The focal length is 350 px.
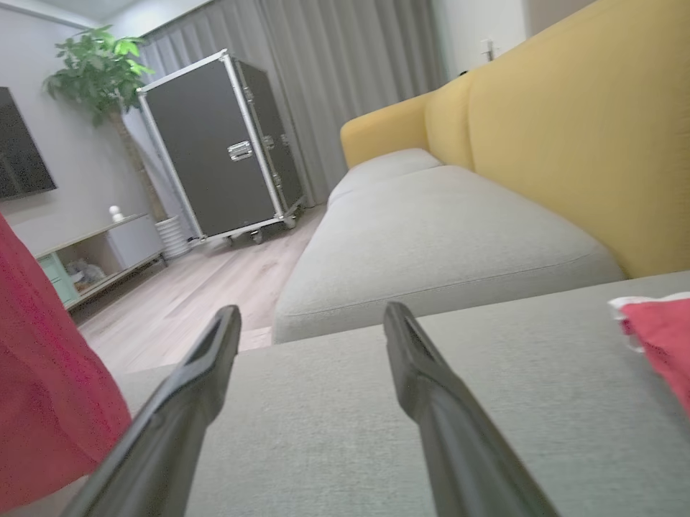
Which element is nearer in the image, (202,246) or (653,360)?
(653,360)

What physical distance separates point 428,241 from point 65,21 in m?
3.87

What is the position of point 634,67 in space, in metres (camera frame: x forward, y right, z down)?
(0.489, 0.365, -0.241)

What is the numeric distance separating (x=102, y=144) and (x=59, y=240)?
3.510ft

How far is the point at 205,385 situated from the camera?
77 mm

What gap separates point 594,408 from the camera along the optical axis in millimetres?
234

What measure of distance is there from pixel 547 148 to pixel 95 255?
2.80 metres

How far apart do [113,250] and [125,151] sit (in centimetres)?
129.3

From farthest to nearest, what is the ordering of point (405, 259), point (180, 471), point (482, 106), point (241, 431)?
1. point (482, 106)
2. point (405, 259)
3. point (241, 431)
4. point (180, 471)

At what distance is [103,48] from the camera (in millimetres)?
2749

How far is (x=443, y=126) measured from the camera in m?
1.88

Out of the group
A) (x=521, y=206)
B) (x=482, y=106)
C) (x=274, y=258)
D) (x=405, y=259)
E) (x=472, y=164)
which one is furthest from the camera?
(x=274, y=258)

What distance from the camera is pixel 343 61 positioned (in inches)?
129.66

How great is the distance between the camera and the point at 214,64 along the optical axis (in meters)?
2.34

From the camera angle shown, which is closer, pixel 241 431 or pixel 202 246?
pixel 241 431

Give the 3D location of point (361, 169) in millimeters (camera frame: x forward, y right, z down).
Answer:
(2277, 94, -547)

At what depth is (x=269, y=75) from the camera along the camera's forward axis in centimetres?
336.1

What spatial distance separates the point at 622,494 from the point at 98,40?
3.83 m

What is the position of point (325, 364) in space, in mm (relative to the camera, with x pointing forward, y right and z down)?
(359, -20, 110)

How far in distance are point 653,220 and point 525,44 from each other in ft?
2.20

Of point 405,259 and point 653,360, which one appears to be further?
point 405,259

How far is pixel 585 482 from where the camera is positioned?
189mm

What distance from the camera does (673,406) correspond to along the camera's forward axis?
0.730 ft
